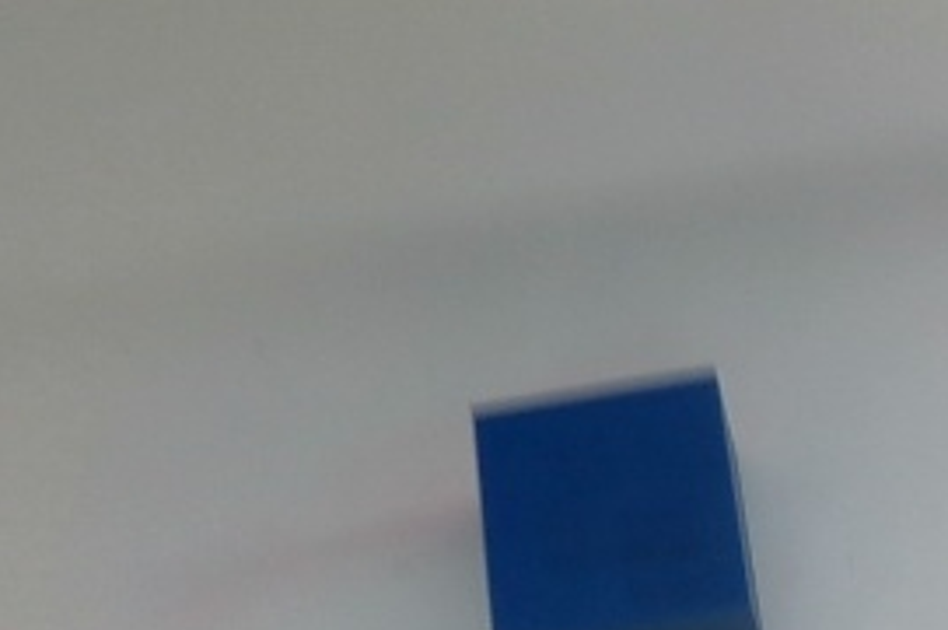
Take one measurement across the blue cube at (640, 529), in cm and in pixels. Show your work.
True span ≈ 5.1 cm
Opposite edges: (486, 555), (741, 513)
Apparent span = √((741 − 486)² + (555 − 513)²) = 258 px
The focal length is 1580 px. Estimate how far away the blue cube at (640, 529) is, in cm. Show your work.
Distance = focal length × true span / apparent span = 1580 × 5.1 / 258 = 31.2 cm
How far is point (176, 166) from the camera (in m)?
0.413
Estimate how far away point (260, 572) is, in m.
0.372
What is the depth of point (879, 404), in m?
0.361
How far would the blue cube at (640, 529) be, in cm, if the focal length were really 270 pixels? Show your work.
Distance = focal length × true span / apparent span = 270 × 5.1 / 258 = 5.3 cm
